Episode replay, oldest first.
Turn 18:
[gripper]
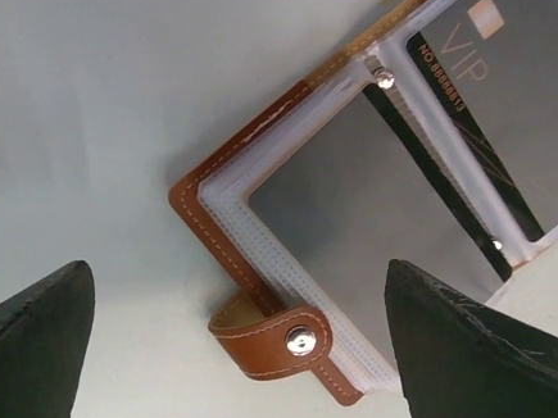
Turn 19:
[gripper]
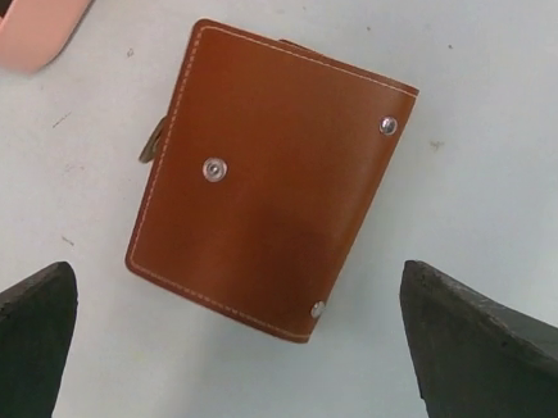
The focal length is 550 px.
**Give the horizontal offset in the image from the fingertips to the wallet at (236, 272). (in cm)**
left: 0.1 cm

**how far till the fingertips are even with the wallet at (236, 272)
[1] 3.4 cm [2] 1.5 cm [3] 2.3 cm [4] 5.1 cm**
1

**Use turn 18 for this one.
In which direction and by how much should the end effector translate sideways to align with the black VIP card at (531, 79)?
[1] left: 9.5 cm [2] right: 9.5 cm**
2

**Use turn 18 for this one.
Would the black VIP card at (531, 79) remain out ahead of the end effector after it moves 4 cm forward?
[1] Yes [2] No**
1

